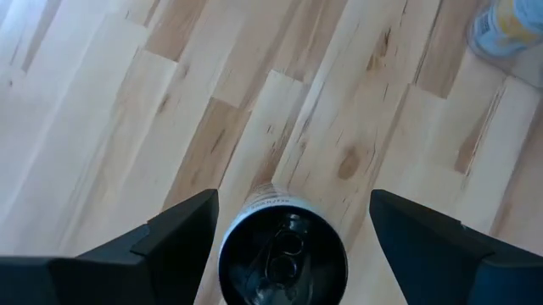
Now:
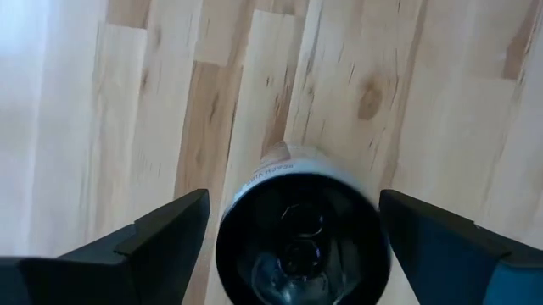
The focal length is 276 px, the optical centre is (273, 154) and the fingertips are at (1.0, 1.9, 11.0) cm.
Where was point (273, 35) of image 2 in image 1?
[282, 93]
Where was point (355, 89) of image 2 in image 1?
[340, 152]
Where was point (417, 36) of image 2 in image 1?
[395, 121]
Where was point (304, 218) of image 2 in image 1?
[291, 239]
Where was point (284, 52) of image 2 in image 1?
[288, 109]
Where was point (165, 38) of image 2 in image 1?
[191, 74]
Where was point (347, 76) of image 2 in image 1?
[335, 140]
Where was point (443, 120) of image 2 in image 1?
[405, 194]
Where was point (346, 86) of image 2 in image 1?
[333, 147]
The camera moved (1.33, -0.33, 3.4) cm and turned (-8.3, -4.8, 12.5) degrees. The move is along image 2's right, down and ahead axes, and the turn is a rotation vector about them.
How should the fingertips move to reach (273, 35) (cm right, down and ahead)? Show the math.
Match in image 1: (282, 93)
Lens distortion: small
Without the rotation = (282, 93) rotated by (8.3, 4.8, -12.5) degrees = (287, 46)
Disparity in x = 287 - 273 = 14 px
Pixels from centre = 287 - 273 = 14 px
Depth = (focal length * move right - pixels from centre * move ahead) / disparity = (276 * 1.33 - 14 * 3.4) / 14 = (367.08 - 47.6) / 14 = 319.48 / 14 = 22.8 cm
Right of the camera ≈ 0.0 cm
Down from the camera ≈ -10.0 cm
Offset = (right, down, depth) - fingertips = (0.0, -10.0, 22.8) - (1.0, 1.9, 11.0) = (-1.0, -11.9, 11.8) cm
Between the fingers? no
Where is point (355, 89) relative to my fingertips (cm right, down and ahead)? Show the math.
Match in image 1: (340, 152)
Lens distortion: small
Without the rotation = (340, 152) rotated by (8.3, 4.8, -12.5) degrees = (360, 94)
Disparity in x = 360 - 355 = 5 px, too small to triangulate
Estimated depth ≈ 22.8 cm
Right of the camera = (x - centre x) * depth / focal length = (355 - 273) * 22.8 / 276 = 6.8 cm
Down from the camera = (y - centre y) * depth / focal length = (89 - 154) * 22.8 / 276 = -5.4 cm
Offset = (right, down, depth) - fingertips = (6.8, -5.4, 22.8) - (1.0, 1.9, 11.0) = (5.8, -7.3, 11.8) cm
Between the fingers? no
